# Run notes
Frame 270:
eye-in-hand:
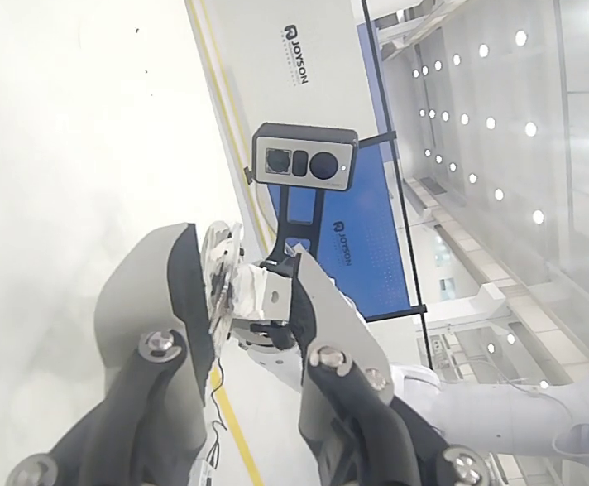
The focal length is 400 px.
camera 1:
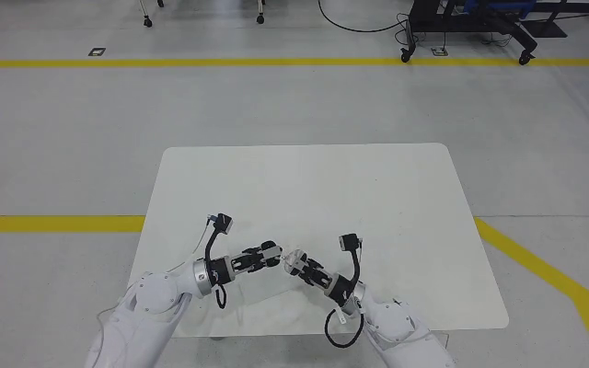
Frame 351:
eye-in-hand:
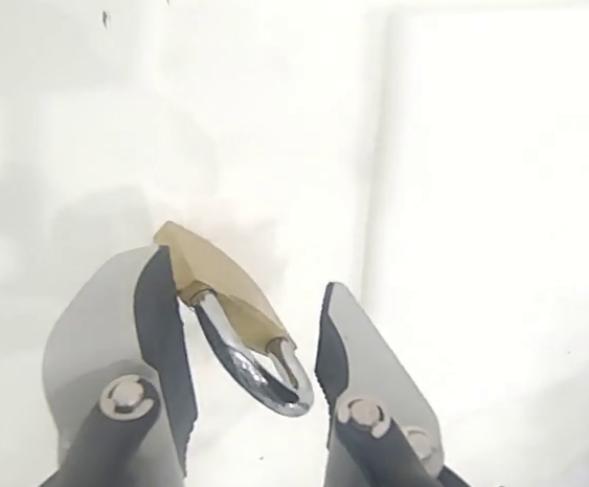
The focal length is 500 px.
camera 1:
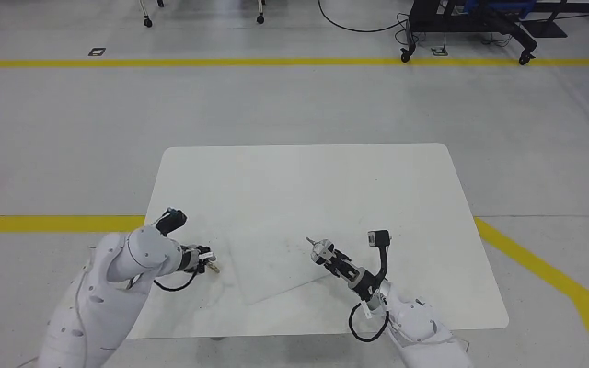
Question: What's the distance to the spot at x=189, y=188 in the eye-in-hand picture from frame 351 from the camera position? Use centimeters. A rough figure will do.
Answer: 15

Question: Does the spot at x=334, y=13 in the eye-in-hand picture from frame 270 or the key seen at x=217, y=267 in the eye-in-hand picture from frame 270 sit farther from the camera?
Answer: spot at x=334, y=13 in the eye-in-hand picture from frame 270

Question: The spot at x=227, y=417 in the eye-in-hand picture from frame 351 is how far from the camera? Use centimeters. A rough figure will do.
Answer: 20

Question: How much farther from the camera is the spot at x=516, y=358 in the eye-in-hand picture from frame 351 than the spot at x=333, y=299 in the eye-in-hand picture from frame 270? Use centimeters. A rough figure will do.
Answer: 14

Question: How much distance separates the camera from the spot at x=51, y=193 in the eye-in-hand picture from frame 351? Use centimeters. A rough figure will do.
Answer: 13

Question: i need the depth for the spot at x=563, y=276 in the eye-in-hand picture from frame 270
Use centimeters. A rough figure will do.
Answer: 531

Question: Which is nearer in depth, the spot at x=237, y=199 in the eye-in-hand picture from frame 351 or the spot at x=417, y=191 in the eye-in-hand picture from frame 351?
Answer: spot at x=237, y=199 in the eye-in-hand picture from frame 351

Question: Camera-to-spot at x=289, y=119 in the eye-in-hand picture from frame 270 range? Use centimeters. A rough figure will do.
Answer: 286

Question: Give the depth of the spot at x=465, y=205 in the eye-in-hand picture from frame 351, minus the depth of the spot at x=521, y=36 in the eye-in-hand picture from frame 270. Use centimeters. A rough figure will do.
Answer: -513

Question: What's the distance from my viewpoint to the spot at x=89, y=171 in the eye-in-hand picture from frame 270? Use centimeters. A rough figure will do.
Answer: 30

